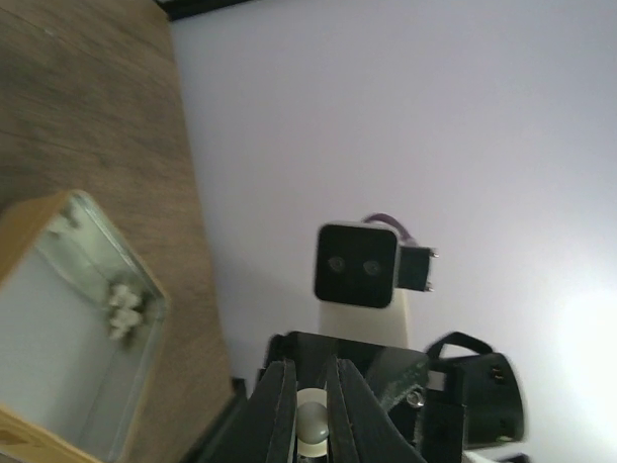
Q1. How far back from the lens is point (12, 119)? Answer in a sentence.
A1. From the viewpoint of this photo, point (12, 119) is 0.358 meters away.

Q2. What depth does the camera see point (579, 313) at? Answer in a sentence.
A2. Point (579, 313) lies at roughly 0.685 meters from the camera.

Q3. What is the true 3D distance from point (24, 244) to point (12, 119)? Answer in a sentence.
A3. Between point (24, 244) and point (12, 119), the distance is 0.144 meters.

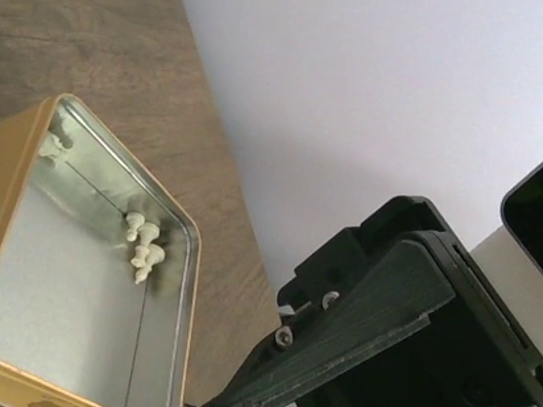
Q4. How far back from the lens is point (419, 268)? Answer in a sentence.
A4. From the viewpoint of this photo, point (419, 268) is 0.134 meters away.

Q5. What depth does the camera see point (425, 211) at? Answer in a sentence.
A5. Point (425, 211) lies at roughly 0.164 meters from the camera.

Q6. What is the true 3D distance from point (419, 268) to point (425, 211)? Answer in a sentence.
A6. Between point (419, 268) and point (425, 211), the distance is 0.035 meters.

